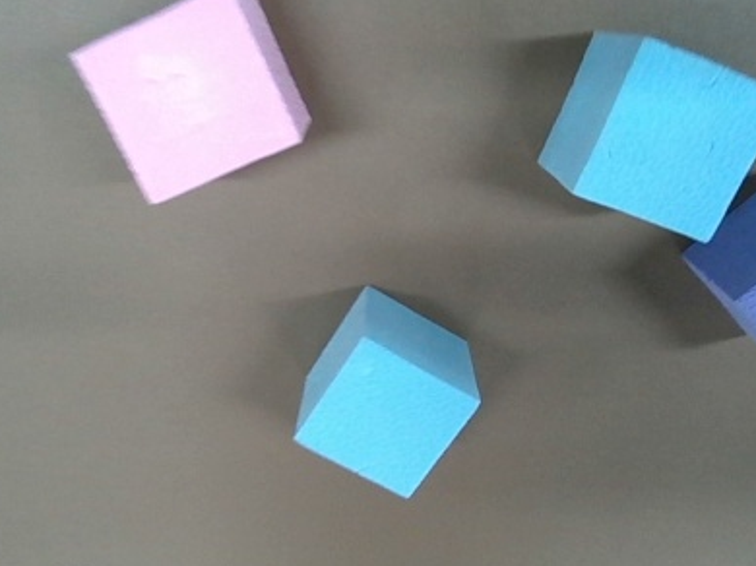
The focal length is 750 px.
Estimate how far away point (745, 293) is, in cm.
30.4
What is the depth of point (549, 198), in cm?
34.9
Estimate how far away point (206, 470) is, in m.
0.410
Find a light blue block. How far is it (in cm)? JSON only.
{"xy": [390, 392], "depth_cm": 32.2}
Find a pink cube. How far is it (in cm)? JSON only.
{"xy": [192, 88], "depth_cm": 27.2}
